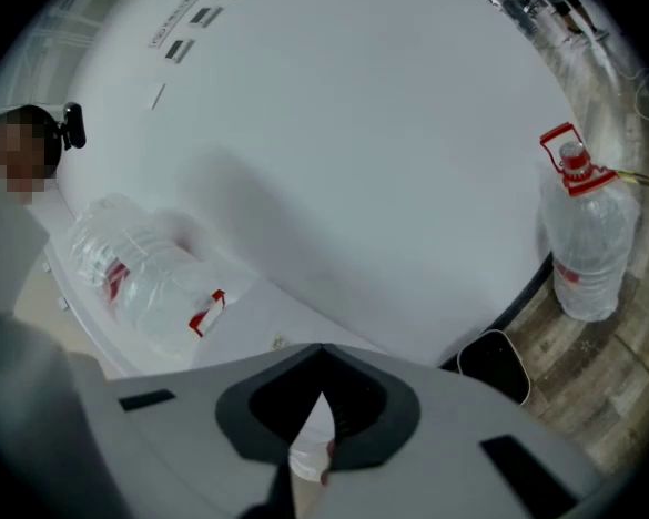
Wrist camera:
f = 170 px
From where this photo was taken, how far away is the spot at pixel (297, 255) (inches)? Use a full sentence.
The camera sees the spot at pixel (297, 255) at a depth of 14.9 inches.
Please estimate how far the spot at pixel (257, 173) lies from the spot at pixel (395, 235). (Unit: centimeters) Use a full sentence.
The spot at pixel (257, 173) and the spot at pixel (395, 235) are 32.0 centimeters apart.
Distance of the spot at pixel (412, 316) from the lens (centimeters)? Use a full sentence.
Seen from the camera, the spot at pixel (412, 316) lies at a depth of 42.6 centimeters.
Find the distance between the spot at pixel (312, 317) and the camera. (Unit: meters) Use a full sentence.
The spot at pixel (312, 317) lies at roughly 0.408 meters from the camera.
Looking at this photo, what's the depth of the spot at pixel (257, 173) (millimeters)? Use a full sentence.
The distance between the lens and the spot at pixel (257, 173) is 313 millimeters.
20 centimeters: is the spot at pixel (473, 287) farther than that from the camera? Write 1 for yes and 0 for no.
1
